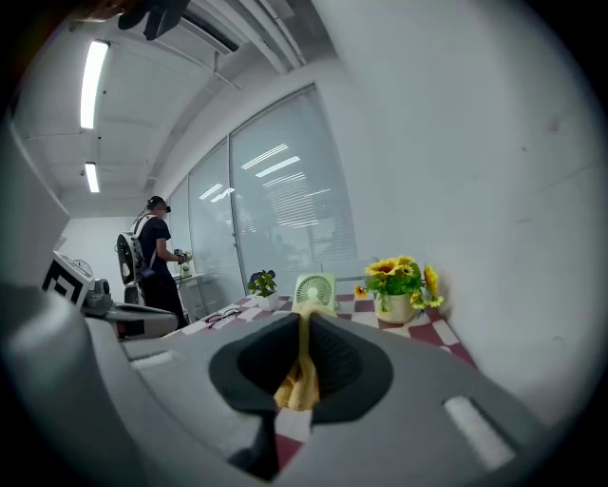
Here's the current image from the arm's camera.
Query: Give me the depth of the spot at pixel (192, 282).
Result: 171.7 cm.
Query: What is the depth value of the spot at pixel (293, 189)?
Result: 102.5 cm.
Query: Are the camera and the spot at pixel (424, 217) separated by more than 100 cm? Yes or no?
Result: No.
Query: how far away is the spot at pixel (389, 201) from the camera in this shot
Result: 73.1 cm.
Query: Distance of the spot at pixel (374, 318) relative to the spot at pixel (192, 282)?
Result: 230.8 cm.
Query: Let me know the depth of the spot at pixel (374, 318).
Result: 33.9 cm.
